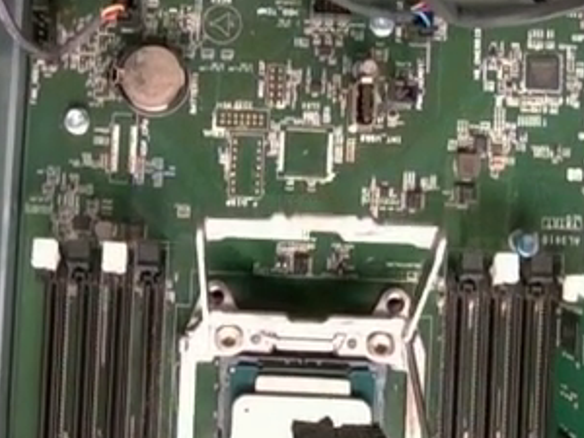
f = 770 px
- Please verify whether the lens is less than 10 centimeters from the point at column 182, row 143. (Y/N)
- N
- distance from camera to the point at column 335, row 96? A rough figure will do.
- approx. 24 centimeters
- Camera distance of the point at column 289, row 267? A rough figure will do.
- approx. 24 centimeters
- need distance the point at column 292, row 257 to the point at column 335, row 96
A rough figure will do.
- approx. 5 centimeters
